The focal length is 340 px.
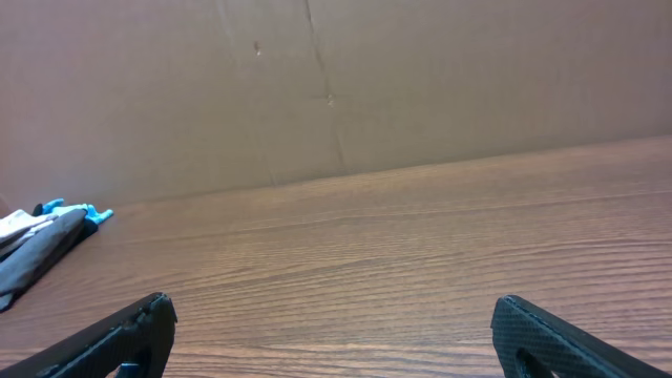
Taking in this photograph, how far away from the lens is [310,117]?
62.2 centimetres

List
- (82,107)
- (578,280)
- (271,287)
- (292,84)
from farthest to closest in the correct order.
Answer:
(82,107), (292,84), (271,287), (578,280)

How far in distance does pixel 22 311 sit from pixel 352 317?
0.46m

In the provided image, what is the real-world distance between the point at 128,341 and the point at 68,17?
73.8cm

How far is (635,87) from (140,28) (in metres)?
0.82

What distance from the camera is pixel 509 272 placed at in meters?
0.34

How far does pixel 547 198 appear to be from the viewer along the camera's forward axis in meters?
0.45

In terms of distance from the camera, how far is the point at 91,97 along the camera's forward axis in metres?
0.65

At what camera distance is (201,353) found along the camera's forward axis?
0.33m

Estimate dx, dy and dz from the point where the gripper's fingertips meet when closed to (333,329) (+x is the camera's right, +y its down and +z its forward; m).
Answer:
(0.001, 0.102, 0.233)

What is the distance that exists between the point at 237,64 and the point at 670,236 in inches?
24.62

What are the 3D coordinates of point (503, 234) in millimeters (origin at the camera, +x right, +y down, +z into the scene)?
(202, 56, 402)

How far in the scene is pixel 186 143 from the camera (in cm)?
67.3

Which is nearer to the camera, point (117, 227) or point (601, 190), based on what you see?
point (601, 190)

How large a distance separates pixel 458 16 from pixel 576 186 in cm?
30.4

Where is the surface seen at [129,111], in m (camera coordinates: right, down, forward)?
(-0.395, -0.147, 0.656)

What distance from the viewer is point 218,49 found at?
1.916 feet

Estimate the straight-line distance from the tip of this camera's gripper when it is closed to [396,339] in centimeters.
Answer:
23.7

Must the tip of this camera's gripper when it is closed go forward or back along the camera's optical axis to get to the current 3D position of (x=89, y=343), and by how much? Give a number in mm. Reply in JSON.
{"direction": "back", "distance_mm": 31}

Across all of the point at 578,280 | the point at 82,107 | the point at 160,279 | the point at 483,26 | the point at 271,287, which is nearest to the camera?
the point at 578,280

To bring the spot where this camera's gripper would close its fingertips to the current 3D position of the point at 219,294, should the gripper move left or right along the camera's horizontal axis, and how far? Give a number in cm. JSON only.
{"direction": "left", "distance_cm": 13.6}

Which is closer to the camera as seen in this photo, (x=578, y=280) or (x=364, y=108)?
(x=578, y=280)

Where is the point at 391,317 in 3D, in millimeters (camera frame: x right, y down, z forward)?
(56, 125, 327)

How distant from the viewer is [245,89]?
61.1 centimetres

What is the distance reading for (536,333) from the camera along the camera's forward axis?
75 millimetres

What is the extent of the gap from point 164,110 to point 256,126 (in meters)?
0.18
